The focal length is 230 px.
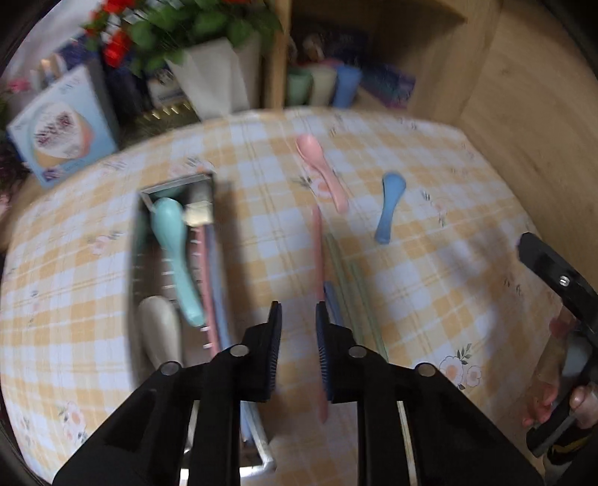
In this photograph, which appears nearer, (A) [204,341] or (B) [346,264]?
(A) [204,341]

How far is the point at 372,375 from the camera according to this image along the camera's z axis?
6.4 cm

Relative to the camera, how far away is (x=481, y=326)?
204 millimetres

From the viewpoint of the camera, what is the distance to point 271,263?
229 millimetres

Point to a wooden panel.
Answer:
(523,112)

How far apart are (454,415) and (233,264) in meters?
0.22

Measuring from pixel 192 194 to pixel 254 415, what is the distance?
23.4 centimetres

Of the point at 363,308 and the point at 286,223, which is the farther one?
the point at 286,223

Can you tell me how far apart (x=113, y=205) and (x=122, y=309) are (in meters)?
0.17

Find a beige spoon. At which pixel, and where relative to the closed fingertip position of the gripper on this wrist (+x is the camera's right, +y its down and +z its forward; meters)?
(159, 325), offset (-0.120, 0.033, 0.037)

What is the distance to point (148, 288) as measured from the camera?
0.19m

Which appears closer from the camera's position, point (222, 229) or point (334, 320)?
point (334, 320)

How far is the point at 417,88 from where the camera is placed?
1.506ft

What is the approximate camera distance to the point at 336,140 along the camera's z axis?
1.175 feet

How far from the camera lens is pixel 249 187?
282 mm

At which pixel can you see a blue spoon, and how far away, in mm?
(388, 205), 278 mm

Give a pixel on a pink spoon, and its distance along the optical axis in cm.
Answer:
[321, 167], 29.8 cm

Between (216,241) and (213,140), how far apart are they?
22.7cm

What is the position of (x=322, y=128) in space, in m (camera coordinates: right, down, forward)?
(0.044, -0.212, 0.368)

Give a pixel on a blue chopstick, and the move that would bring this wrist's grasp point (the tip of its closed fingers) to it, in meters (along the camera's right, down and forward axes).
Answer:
[332, 298], offset (0.034, 0.013, 0.082)

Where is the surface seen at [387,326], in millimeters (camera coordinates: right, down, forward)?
(88, 76, 204)

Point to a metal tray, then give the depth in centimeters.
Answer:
[175,185], 22.8 centimeters

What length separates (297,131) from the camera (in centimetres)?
35.3
